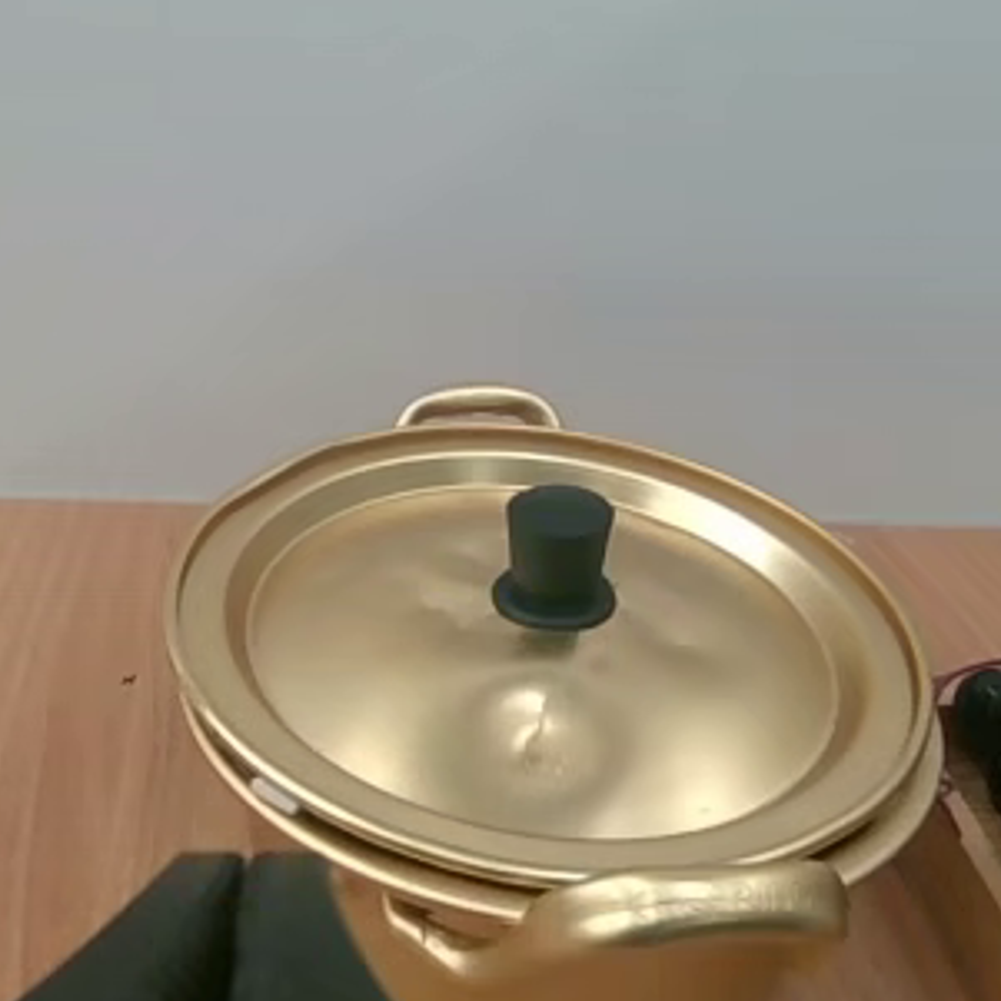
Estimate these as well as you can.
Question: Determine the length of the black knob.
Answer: It measures roughly 0.031 metres.

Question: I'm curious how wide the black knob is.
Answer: It measures about 0.020 metres.

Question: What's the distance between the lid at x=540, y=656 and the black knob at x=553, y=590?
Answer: Somewhere around 0.015 metres.

